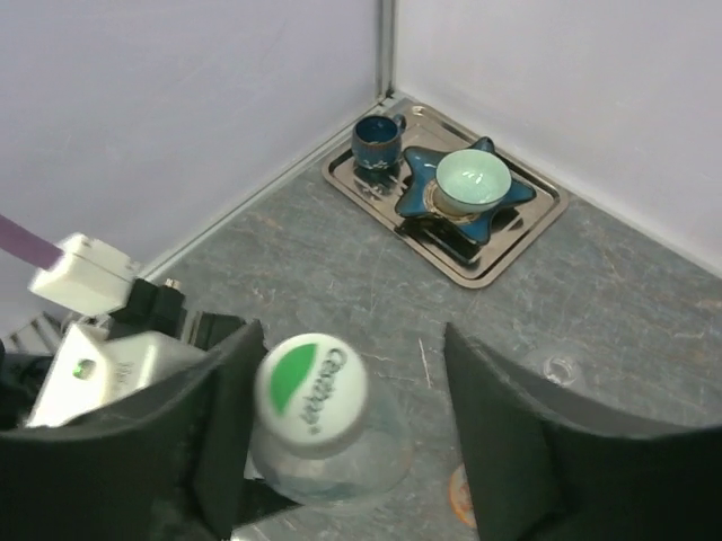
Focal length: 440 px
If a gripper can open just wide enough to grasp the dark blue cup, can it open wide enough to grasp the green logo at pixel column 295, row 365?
yes

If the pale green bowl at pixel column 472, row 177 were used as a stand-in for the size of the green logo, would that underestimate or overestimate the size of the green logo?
overestimate

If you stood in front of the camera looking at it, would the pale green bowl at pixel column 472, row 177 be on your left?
yes

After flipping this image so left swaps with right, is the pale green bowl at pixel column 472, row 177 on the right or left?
left

